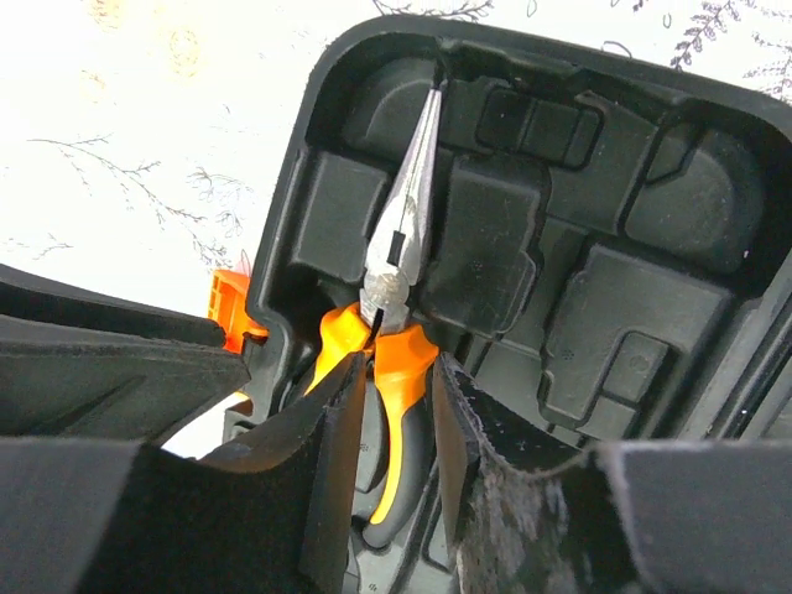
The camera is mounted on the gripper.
Projected onto the approach axis, the distance from the fingertips to the pliers at (375, 327) comes to 0.6 inches.
The left/right displacement of the pliers at (375, 327) relative to the tool tip is 0.3 inches to the left.
The gripper's remaining advance to be level with the case at (606, 284) is 0.4 inches.
